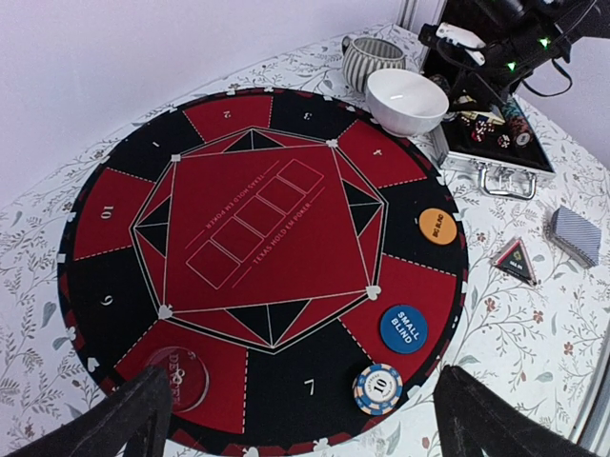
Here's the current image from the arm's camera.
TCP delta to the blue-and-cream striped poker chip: right 6.4cm, down 14.3cm, forward 9.9cm
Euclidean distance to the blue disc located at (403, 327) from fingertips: 22.3cm
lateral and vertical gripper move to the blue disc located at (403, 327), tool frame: right 9.6cm, down 12.6cm
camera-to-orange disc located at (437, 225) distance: 35.9cm
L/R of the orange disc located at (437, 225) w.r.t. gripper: right
